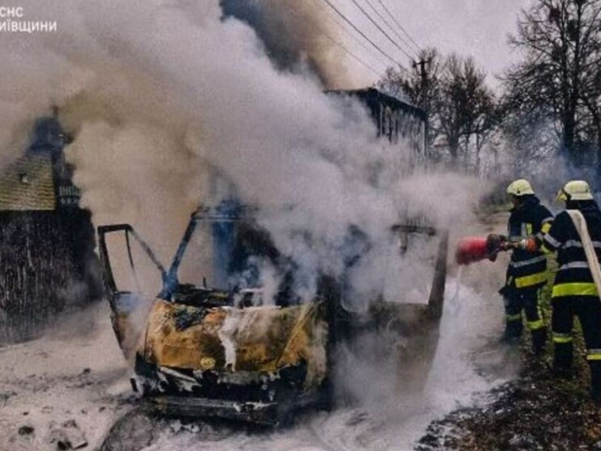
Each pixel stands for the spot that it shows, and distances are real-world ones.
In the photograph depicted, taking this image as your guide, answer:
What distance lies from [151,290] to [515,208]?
5.02 m

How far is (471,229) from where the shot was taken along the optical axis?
19503 millimetres

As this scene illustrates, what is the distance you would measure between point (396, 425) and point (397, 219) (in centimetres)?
243

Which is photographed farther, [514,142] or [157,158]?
[514,142]

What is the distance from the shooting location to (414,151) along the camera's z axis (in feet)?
41.2

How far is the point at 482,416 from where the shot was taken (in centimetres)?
534

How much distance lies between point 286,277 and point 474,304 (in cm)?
528

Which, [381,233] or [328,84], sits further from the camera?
[328,84]

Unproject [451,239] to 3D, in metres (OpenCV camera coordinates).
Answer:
(1.72, 0.16, 6.96)

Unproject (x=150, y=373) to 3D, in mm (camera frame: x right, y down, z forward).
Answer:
(-1253, 1236, 5163)

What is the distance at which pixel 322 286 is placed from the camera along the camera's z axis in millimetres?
5544

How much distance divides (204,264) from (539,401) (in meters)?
3.54

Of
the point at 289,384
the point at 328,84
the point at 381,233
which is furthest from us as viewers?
the point at 328,84

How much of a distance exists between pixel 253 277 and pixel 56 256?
201 inches

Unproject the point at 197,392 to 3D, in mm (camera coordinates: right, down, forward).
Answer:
(-842, 1361, 5038)

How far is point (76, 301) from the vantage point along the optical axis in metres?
10.1

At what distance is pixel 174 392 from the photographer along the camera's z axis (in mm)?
5100

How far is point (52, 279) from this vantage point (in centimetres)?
964

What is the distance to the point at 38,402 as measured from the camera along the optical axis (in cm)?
598

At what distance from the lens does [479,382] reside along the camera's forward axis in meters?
6.20

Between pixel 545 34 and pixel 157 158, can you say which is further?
pixel 545 34

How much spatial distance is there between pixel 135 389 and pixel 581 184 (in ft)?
15.3

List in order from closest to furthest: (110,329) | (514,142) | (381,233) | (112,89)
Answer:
1. (381,233)
2. (112,89)
3. (110,329)
4. (514,142)
